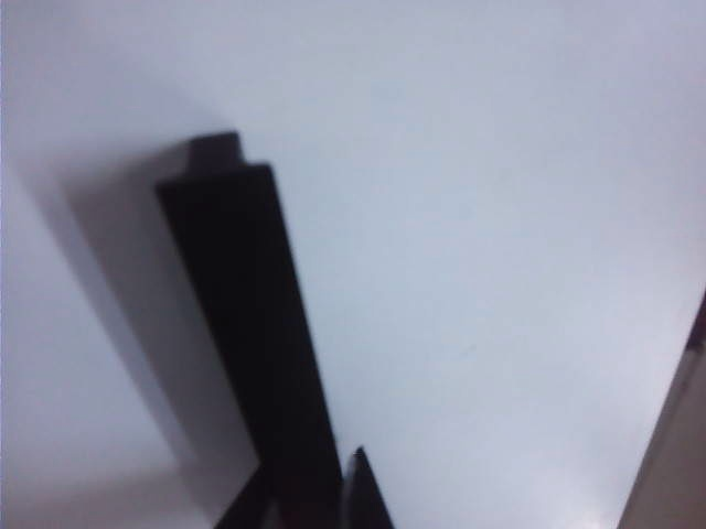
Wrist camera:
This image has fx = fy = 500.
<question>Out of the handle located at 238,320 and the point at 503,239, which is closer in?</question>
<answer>the handle located at 238,320</answer>
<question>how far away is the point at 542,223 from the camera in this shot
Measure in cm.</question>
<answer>9.2 centimetres</answer>
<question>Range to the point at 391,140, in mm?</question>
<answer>77 millimetres</answer>
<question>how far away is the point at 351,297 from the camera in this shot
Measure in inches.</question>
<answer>3.4 inches</answer>
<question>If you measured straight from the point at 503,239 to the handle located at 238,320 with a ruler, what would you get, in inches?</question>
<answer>2.0 inches</answer>
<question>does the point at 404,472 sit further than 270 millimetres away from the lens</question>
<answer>nope</answer>
